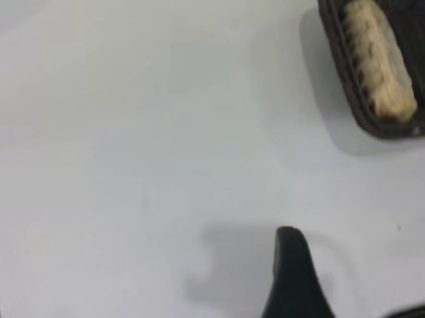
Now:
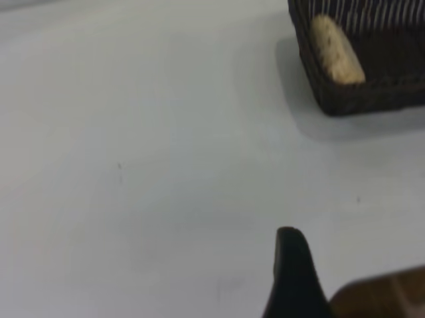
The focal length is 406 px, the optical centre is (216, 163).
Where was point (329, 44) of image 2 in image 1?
[370, 55]
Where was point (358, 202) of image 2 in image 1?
[399, 230]
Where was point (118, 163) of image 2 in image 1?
[141, 201]
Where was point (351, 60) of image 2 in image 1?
[398, 77]
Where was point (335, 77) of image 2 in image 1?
[378, 107]
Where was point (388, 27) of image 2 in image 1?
out of view
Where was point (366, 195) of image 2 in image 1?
[407, 222]
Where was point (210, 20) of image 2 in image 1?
out of view
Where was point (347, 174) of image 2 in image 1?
[388, 197]
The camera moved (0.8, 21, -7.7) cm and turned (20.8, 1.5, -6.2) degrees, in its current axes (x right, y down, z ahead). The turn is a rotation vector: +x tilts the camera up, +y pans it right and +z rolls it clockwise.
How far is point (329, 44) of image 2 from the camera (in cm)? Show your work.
Same point in image 1: (370, 55)
Lens distortion: small
With the camera's turn undone = (370, 55) rotated by (-20.8, -1.5, 6.2) degrees = (357, 221)
Parallax in y = 221 - 44 = 177 px
Pixels from centre = 221 - 163 = 58 px
Depth = (focal length × move down - pixels from centre × move ahead) / parallax = (406 × 21 - 58 × (-7.7)) / 177 = (8526 - (-446.6)) / 177 = 8972.6 / 177 = 50.7 cm
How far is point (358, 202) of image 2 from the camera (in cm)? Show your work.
Same point in image 1: (399, 230)
Lens distortion: small
With the camera's turn undone = (399, 230) rotated by (-20.8, -1.5, 6.2) degrees = (395, 420)
Parallax in y = 420 - 202 = 218 px
Pixels from centre = 420 - 163 = 257 px
Depth = (focal length × move down - pixels from centre × move ahead) / parallax = (406 × 21 - 257 × (-7.7)) / 218 = (8526 - (-1978.9)) / 218 = 10504.9 / 218 = 48.2 cm
